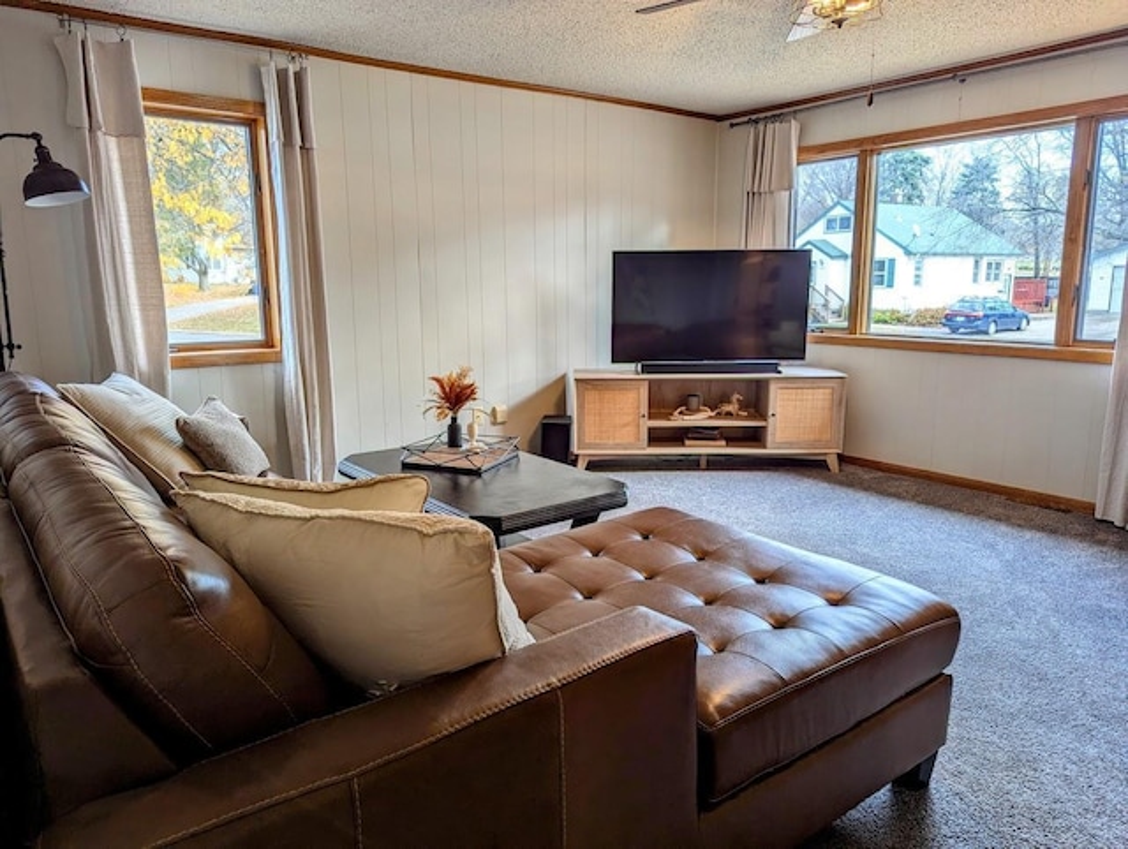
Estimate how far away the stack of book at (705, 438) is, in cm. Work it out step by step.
Opposite edges: (684, 439), (725, 439)
Physical size ≈ 27.4 cm
Size in pixels = 725 - 684 = 41 px
Focal length ≈ 770 px
Distance from the camera = focal length * physical size / size in pixels = 770 * 27.4 / 41 = 514.6 cm
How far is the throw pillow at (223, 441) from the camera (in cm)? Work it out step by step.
Opposite edges: (206, 398), (256, 477)
Physical size ≈ 30.5 cm
Size in pixels = sqrt((256 - 206)^2 + (477 - 398)^2) = 93 px
Distance from the camera = focal length * physical size / size in pixels = 770 * 30.5 / 93 = 252.5 cm
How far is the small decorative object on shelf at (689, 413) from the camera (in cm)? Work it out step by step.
Opposite edges: (671, 413), (714, 412)
Physical size ≈ 28.6 cm
Size in pixels = sqrt((714 - 671)^2 + (413 - 412)^2) = 43 px
Distance from the camera = focal length * physical size / size in pixels = 770 * 28.6 / 43 = 512.1 cm
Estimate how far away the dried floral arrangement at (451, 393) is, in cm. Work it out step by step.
Opposite edges: (427, 399), (478, 399)
Physical size ≈ 20.8 cm
Size in pixels = 478 - 427 = 51 px
Distance from the camera = focal length * physical size / size in pixels = 770 * 20.8 / 51 = 314.0 cm
